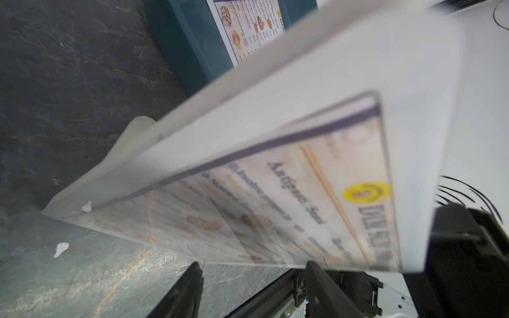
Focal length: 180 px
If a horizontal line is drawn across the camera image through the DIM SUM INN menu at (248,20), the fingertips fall below it.
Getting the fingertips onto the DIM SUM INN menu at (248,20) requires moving 0.7 centimeters left, 15.1 centimeters up and 30.7 centimeters forward.
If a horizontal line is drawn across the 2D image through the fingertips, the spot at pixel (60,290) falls below it.
